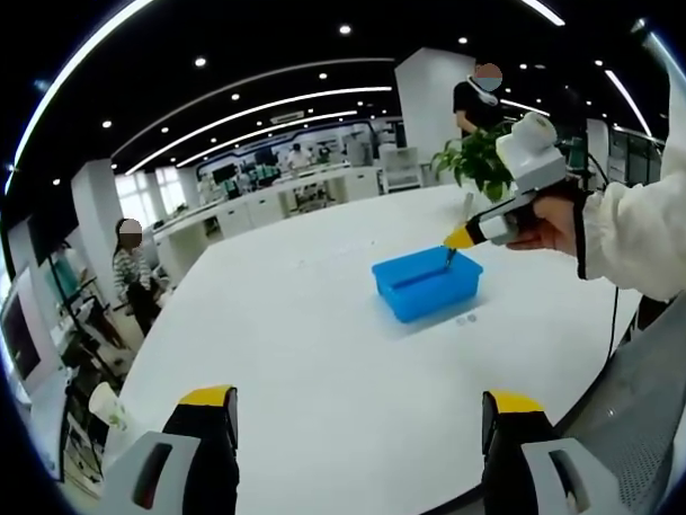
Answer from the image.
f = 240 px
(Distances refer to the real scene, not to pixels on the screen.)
Straight-line distance, the spot at pixel <282, 117> to the spot at pixel <406, 375>? Round it. ~600 centimeters
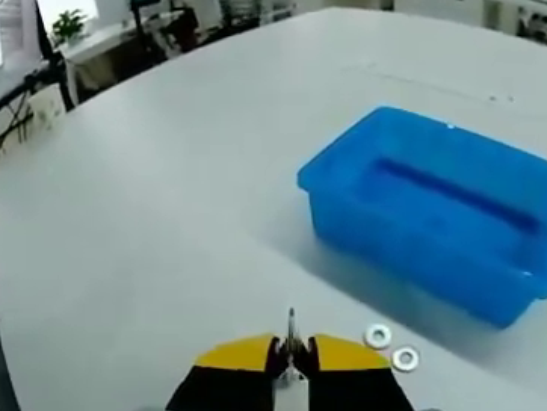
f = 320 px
Straight-line distance, the spot at pixel <298, 89> to the spot at pixel <237, 127>? Round it. ~12 centimeters
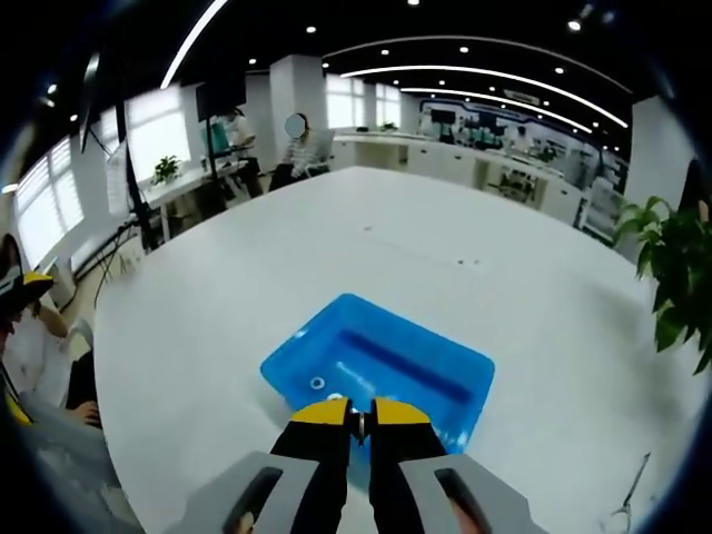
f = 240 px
Straight-line distance, the spot at pixel <460, 121> to the spot at pixel <551, 247>? Round it. ~556 centimeters
